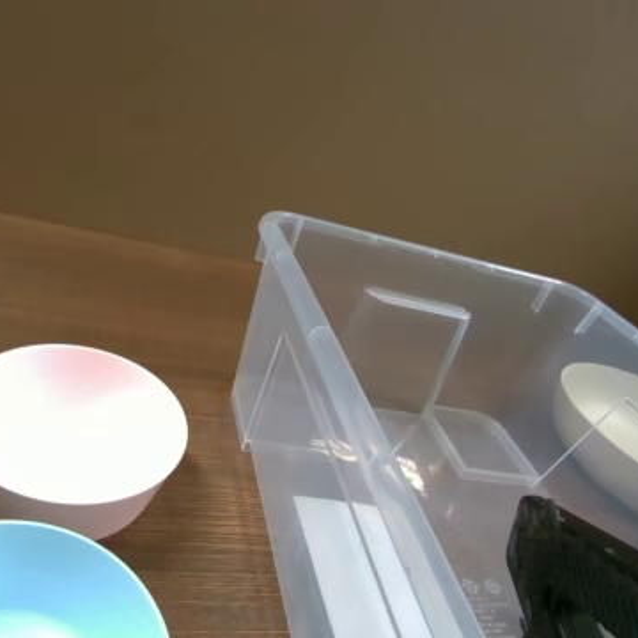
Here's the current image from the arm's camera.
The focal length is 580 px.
> Right or left: which way to slide the gripper toward the container at [422, 413]?
Right
> Tell me how much farther the gripper must advance to line up with the pink bowl at [68, 424]. (Unit: centimetres) No need to be exact.
21 cm
> Before grasping the pink bowl at [68, 424], does the gripper need to go left?
Yes
